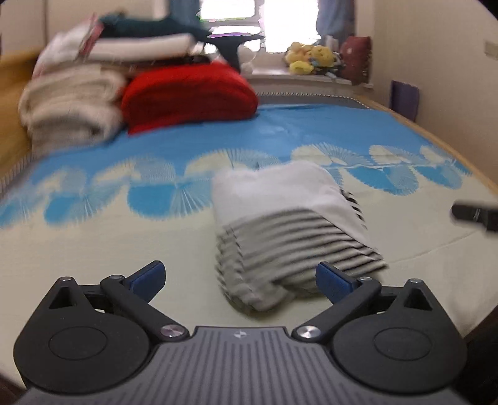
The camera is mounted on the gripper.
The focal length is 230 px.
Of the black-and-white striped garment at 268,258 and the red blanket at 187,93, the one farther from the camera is the red blanket.
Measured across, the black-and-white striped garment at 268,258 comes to 12.9 cm.
